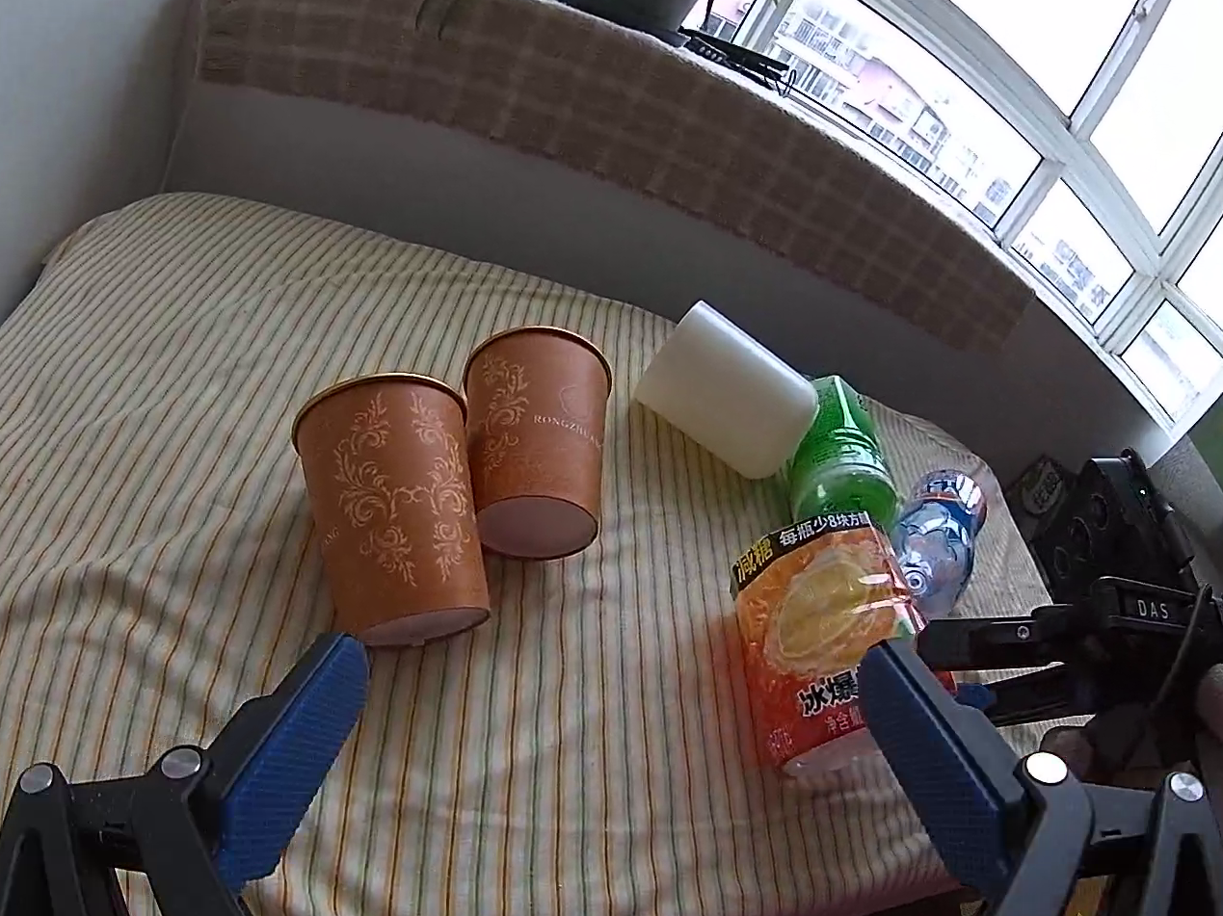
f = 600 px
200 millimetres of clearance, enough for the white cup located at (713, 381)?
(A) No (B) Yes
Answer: (B)
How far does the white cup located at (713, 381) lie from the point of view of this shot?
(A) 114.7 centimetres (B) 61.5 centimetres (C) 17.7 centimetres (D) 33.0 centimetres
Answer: (D)
